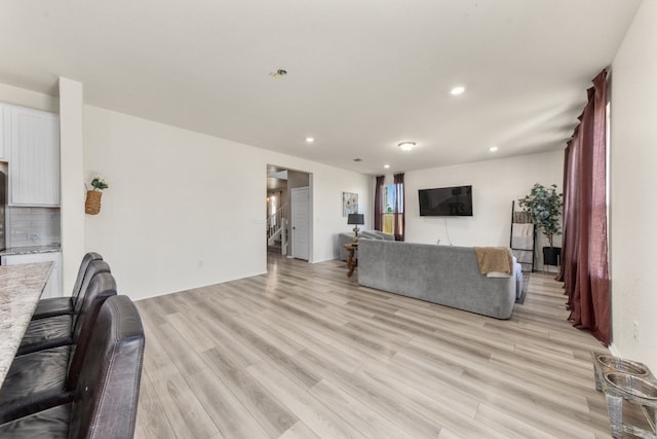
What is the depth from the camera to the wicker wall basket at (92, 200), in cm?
308.1
